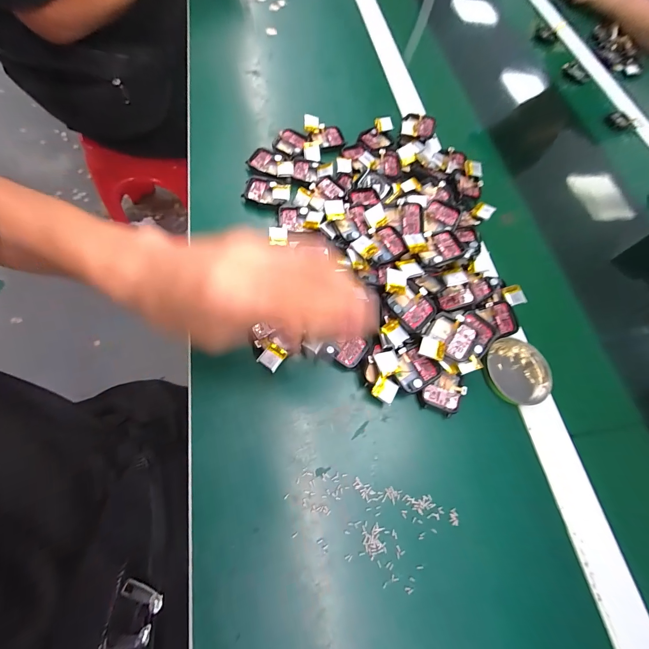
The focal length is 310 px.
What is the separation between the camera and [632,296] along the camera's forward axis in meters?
0.659

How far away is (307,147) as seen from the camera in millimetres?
381

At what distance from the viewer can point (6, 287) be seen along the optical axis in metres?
0.963

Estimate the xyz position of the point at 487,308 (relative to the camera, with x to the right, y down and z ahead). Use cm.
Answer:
(16.9, -1.7, 32.0)

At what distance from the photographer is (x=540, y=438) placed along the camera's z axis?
11.30 inches

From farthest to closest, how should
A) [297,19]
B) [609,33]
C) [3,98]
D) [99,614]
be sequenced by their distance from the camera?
[3,98] → [609,33] → [297,19] → [99,614]

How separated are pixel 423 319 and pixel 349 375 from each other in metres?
0.085

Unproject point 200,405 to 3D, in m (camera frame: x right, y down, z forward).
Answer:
(-0.107, 0.070, 0.266)

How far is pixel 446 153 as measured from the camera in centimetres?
41.9

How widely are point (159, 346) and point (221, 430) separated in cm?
94.7

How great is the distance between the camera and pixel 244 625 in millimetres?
211

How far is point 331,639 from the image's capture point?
0.690 feet

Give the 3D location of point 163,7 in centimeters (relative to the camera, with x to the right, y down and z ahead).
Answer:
(-26.9, -52.7, 51.5)

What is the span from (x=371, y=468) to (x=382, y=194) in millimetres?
286

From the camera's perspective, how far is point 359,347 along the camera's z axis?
288 millimetres

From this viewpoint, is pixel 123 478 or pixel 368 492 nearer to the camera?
pixel 368 492

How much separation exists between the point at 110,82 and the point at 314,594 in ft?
2.525

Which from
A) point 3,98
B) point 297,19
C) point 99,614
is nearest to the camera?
point 99,614

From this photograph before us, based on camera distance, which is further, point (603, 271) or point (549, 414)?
point (603, 271)

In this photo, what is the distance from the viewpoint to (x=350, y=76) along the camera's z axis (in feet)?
1.557

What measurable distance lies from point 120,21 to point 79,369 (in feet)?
3.019

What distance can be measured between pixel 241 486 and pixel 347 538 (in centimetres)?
9.1

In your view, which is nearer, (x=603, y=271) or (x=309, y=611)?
(x=309, y=611)
